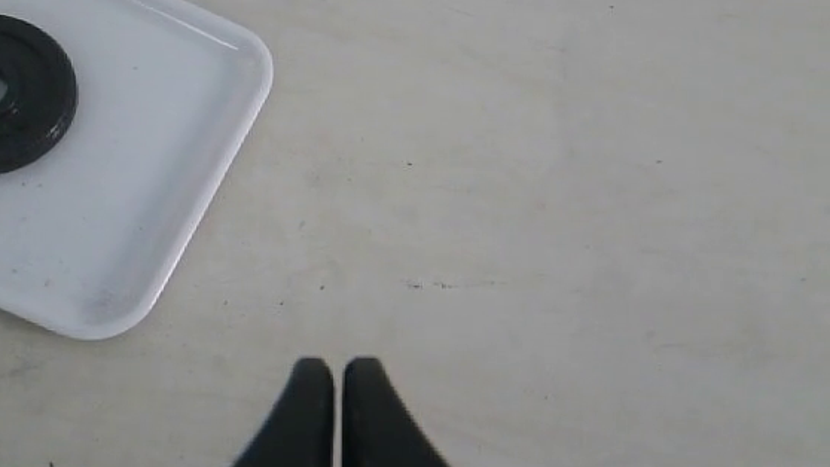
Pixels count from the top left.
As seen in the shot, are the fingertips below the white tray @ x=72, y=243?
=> Yes
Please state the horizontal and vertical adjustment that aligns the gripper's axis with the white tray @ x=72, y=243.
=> Left 13.5 centimeters, down 6.9 centimeters
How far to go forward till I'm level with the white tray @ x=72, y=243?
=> 23.7 centimeters
